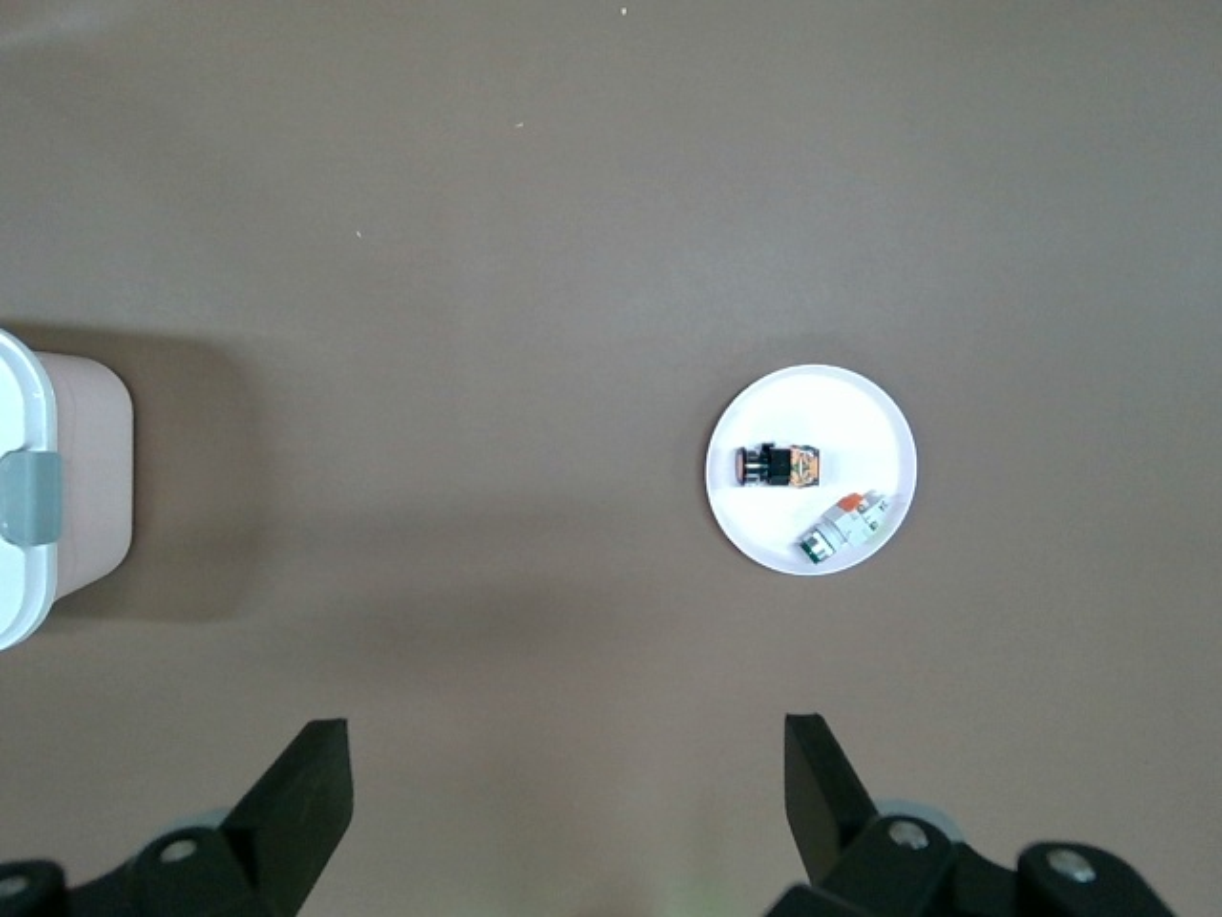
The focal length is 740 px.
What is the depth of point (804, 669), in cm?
67.7
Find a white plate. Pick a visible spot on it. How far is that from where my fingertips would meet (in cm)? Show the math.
Where the fingertips would meet: at (566, 730), depth ≈ 16.4 cm
White plate: at (829, 409), depth ≈ 64.9 cm
Ahead = object depth - fingertip depth = 64.9 - 16.4 = 48.5 cm
Right of the fingertips ≈ 19.9 cm
Down from the fingertips ≈ -10.5 cm
Distance = sqrt(ahead^2 + right^2 + down^2) = sqrt(48.5^2 + 19.9^2 + (-10.5)^2) = 53.5 cm
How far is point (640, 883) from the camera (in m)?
0.696
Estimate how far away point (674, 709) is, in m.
0.679
